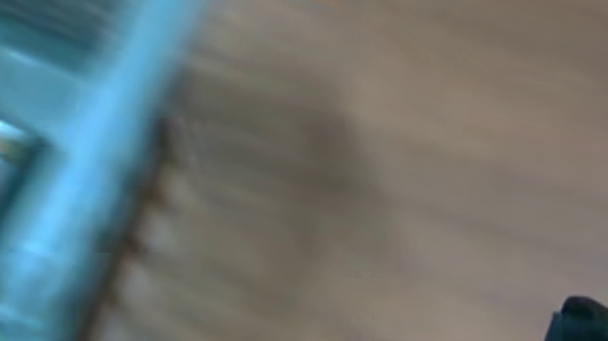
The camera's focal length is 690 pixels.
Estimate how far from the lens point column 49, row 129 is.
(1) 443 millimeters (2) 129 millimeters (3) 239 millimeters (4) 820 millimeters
1
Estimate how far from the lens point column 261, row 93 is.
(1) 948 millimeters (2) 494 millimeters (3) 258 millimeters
2
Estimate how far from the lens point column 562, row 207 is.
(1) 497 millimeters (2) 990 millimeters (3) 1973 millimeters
1
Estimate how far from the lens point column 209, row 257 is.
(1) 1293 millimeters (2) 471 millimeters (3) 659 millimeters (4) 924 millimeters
2
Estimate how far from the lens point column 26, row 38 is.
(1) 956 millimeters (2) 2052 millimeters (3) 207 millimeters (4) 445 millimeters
4
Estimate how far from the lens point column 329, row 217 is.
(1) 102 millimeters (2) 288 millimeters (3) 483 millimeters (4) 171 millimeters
3
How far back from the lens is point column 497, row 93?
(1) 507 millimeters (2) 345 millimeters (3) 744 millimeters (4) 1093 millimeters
1
